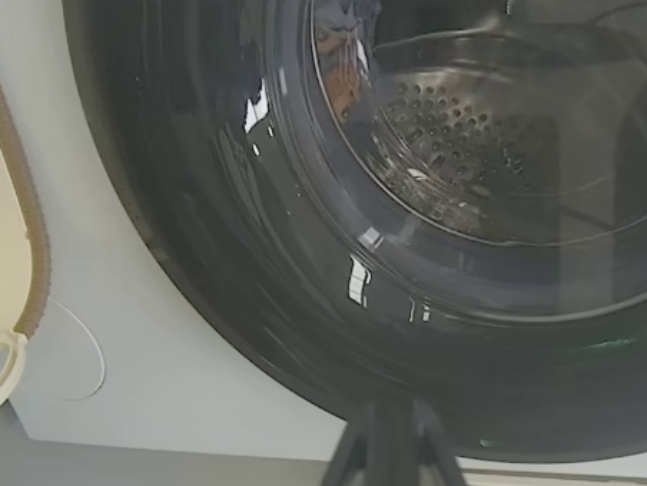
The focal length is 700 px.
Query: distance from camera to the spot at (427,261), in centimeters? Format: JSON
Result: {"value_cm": 44.3}
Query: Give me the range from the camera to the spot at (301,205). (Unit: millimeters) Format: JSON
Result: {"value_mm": 423}
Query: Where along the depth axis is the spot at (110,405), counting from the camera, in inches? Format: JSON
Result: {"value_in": 22.4}
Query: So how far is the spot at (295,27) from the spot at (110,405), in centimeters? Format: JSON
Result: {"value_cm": 33.4}
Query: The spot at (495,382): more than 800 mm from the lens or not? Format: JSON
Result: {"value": false}
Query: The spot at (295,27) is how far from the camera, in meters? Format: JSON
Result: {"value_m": 0.408}
